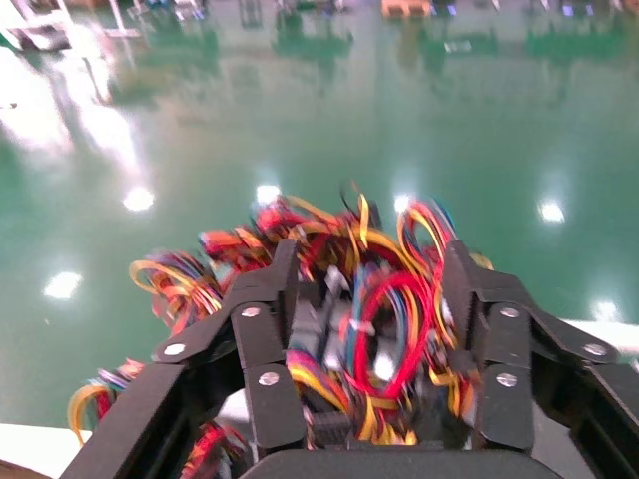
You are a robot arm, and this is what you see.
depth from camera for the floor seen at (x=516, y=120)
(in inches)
115.7 inches

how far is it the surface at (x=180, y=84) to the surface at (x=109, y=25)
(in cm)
233.3 centimeters

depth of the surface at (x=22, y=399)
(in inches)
58.7 inches

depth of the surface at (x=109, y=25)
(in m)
5.275 meters

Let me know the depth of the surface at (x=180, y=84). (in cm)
376.2 centimeters

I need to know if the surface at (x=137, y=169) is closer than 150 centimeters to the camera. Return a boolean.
false

